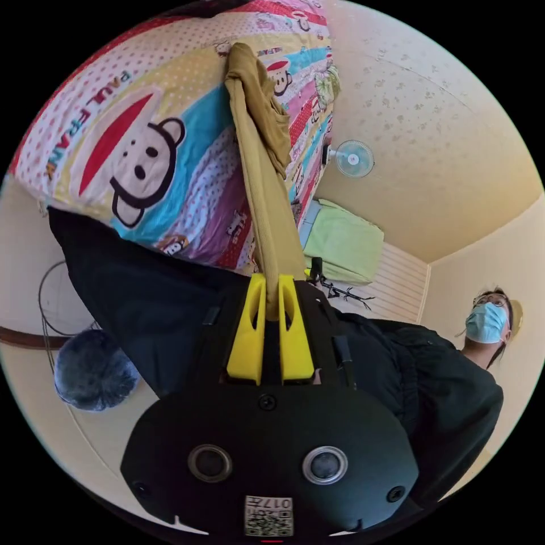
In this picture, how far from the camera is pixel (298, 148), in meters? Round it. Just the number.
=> 0.64
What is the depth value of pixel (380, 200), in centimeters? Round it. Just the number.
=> 150
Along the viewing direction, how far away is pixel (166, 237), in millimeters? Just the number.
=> 273
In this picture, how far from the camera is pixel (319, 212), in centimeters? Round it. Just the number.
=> 195
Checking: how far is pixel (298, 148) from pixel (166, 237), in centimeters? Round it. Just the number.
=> 76
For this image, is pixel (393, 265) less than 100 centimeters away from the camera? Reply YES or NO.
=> NO
